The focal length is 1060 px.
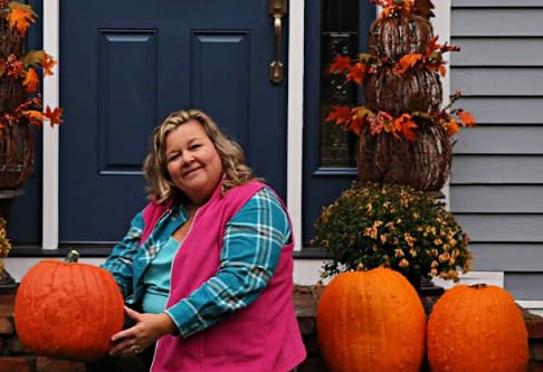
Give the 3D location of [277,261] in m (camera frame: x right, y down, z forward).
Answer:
(0.02, 0.22, 3.02)

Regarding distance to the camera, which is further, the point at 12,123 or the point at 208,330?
the point at 12,123

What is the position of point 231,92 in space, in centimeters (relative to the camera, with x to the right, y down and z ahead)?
(-17, -40, 452)

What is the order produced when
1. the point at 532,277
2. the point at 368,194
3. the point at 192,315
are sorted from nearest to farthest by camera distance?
the point at 192,315 → the point at 368,194 → the point at 532,277

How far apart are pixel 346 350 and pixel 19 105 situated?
163 cm

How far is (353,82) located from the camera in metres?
4.44

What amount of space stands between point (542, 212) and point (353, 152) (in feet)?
2.67

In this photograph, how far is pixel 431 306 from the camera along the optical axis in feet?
12.7

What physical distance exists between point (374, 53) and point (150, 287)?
1.48 m

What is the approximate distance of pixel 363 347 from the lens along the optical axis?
3.39 metres

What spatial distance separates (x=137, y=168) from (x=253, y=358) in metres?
1.70

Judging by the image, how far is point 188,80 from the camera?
4.50m

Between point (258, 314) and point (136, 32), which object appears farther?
point (136, 32)

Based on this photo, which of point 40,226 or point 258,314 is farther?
point 40,226

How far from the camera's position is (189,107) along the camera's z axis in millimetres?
4506

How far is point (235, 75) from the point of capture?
4513 mm

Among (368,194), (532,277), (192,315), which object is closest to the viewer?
(192,315)

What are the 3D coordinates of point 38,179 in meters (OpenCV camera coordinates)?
(-1.00, -0.03, 4.49)

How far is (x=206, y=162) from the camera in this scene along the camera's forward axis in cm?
305

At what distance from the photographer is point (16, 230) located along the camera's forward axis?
4.50 m

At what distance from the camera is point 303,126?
452 centimetres

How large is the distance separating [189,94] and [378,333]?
1.57m

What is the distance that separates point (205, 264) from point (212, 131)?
391 millimetres
